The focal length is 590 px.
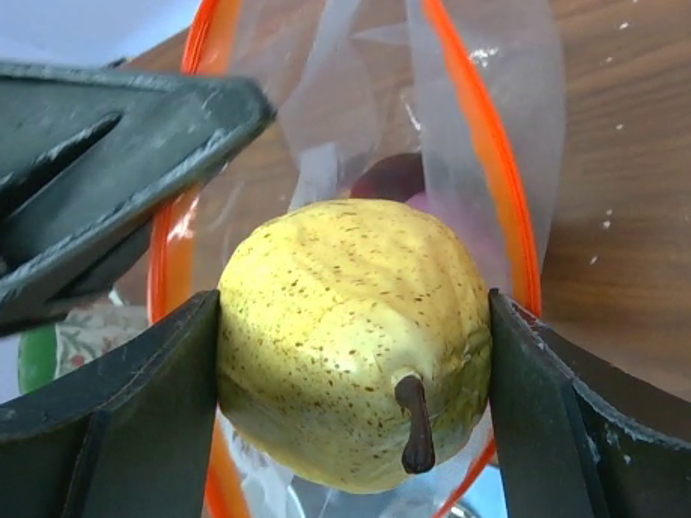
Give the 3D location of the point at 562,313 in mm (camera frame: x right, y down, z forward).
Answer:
(117, 30, 319)

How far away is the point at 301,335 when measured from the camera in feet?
0.389

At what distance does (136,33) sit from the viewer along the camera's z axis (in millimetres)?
704

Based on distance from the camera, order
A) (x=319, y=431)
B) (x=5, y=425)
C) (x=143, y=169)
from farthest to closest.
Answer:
(x=143, y=169), (x=319, y=431), (x=5, y=425)

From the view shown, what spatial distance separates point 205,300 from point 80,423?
64mm

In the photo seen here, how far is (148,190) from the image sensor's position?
5.64 inches

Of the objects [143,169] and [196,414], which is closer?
[196,414]

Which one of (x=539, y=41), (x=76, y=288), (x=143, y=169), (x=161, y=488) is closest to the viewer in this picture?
(x=161, y=488)

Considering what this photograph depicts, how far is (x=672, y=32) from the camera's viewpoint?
0.287 m

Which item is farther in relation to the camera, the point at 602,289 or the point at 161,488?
the point at 602,289

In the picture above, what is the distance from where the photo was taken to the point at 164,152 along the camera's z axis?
0.144 meters

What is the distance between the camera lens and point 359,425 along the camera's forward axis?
0.117m

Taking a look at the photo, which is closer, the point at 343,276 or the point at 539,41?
the point at 343,276

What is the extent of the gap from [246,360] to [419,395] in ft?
0.124

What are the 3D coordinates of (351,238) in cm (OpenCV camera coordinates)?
(0.1, -0.5, 13.1)

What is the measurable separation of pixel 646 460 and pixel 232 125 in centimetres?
11.2

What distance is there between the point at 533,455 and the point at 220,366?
0.219 ft

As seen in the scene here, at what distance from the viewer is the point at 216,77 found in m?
0.143

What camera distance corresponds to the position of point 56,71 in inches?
5.68

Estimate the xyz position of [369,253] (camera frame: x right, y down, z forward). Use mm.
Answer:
(5, -1, 127)

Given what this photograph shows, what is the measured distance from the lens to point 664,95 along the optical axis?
288 millimetres

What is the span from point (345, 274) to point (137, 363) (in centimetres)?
4.4

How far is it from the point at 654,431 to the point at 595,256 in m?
0.262
